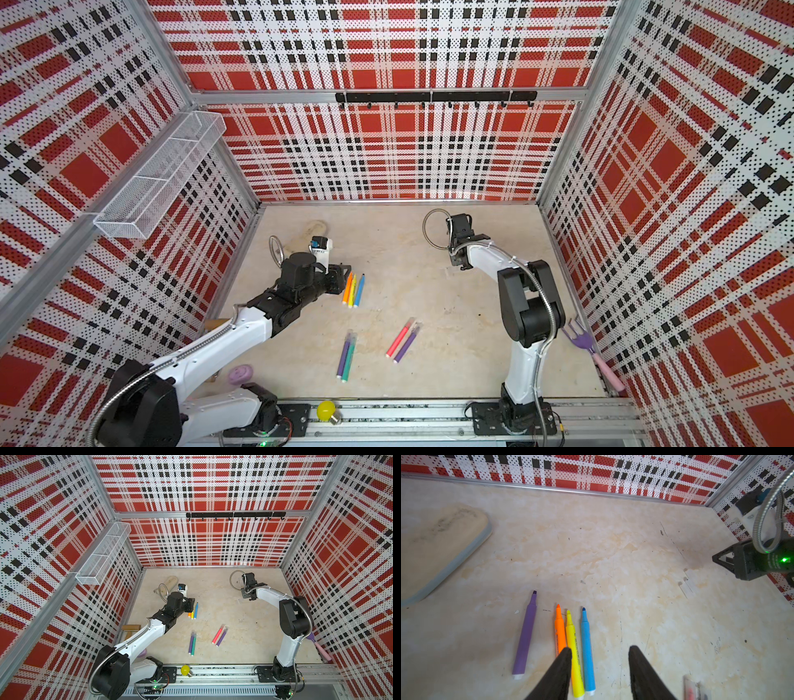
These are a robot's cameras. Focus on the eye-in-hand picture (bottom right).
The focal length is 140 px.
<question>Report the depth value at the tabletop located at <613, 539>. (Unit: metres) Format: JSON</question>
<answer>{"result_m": 0.372}</answer>
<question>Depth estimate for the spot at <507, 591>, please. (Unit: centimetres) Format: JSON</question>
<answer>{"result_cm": 24.2}</answer>
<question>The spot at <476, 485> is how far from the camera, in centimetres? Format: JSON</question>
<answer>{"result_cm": 33.5}</answer>
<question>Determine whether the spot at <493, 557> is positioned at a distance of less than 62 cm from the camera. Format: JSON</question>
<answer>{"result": true}</answer>
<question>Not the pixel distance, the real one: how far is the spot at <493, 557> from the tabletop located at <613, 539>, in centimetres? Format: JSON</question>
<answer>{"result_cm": 27.1}</answer>
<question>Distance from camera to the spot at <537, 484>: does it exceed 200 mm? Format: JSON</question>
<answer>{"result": true}</answer>
